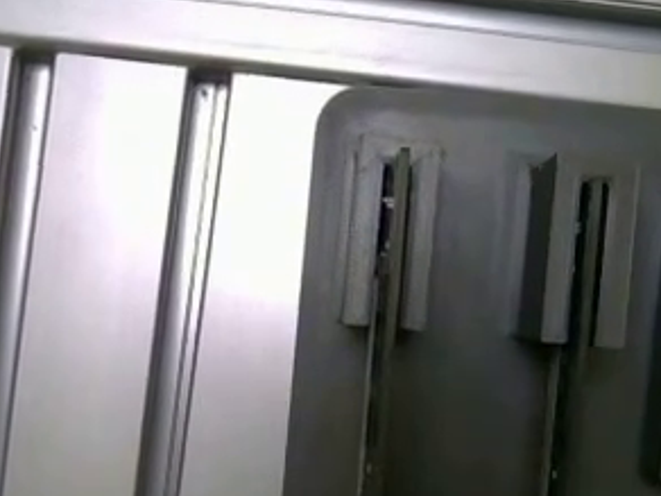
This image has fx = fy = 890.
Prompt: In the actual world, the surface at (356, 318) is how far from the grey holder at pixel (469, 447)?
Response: 4 cm

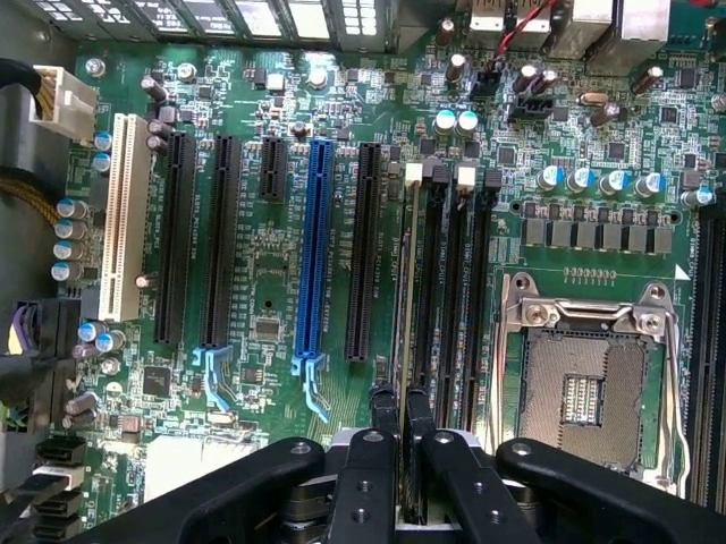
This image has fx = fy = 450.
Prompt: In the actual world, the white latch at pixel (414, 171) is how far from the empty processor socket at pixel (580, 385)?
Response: 11 cm

